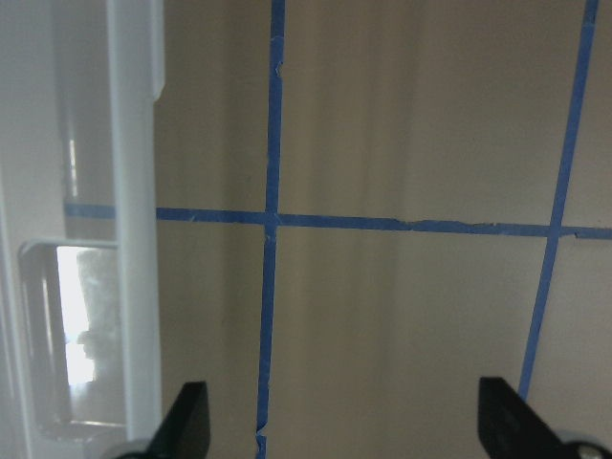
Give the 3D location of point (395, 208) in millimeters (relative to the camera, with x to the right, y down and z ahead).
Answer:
(69, -14, 363)

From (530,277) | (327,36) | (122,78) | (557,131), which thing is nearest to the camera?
(122,78)

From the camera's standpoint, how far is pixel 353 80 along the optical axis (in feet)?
1.105

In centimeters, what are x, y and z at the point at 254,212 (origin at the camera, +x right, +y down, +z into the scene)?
(-4.6, -1.1, 35.7)

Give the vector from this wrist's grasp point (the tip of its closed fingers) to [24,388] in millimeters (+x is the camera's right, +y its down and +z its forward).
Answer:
(-135, 10, 30)

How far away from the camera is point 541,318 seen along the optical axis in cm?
39.5

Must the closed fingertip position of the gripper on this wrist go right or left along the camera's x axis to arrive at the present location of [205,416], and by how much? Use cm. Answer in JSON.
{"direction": "left", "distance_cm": 4.5}

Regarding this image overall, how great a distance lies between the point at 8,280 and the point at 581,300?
1.395ft

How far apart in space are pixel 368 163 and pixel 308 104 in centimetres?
6.6

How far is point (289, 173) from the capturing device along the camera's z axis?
0.351 m

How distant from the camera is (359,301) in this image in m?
0.381

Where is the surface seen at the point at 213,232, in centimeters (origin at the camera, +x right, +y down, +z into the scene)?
(-8.0, 0.5, 35.9)

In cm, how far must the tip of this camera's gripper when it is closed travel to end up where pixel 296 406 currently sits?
26.6

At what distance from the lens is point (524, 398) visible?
41.5cm

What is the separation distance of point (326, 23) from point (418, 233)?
0.180m

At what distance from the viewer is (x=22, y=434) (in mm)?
187

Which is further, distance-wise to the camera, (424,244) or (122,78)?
(424,244)

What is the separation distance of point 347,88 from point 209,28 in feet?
0.361

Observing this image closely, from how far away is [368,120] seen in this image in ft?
1.130

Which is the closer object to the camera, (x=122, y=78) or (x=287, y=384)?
(x=122, y=78)

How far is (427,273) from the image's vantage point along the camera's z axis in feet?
1.241

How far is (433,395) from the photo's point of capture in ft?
1.340

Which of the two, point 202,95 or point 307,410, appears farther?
point 307,410

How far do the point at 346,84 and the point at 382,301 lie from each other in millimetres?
183

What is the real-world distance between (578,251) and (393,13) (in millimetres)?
253

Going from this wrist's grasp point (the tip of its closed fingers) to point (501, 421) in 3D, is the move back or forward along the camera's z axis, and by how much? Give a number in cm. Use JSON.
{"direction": "back", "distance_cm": 3.2}

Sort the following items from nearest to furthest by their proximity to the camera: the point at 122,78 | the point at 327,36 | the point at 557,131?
the point at 122,78, the point at 327,36, the point at 557,131
